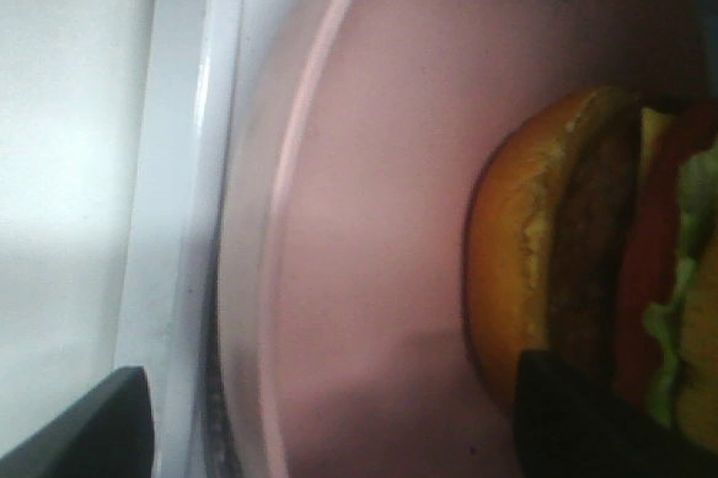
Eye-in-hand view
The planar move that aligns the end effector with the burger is 6.6 centimeters to the right and 1.9 centimeters up.
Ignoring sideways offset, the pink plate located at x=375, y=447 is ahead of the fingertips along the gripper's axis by 2.7 centimeters.
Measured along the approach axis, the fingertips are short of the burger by 4.0 centimeters.
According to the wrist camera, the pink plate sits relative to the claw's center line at 3.4 centimeters down.
